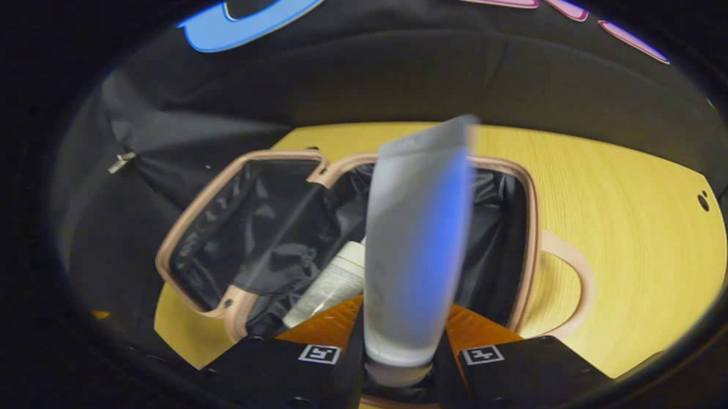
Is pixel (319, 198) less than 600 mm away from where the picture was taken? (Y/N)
Y
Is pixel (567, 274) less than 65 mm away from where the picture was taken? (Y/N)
N
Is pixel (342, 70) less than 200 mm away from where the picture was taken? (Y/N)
N
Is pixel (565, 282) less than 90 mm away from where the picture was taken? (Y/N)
N
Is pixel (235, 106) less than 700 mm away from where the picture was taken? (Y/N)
Y
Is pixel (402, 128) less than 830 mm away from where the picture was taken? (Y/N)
Y
